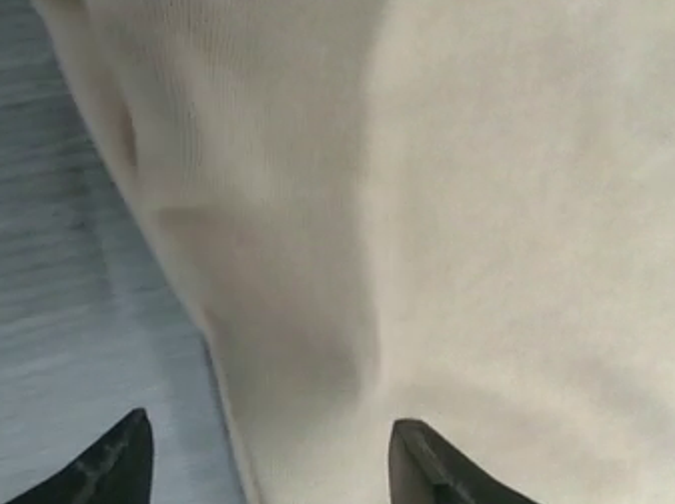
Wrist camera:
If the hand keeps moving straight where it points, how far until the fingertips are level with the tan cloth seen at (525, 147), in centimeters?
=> approx. 4.4 cm
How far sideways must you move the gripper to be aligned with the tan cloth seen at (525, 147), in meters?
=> 0.049 m right
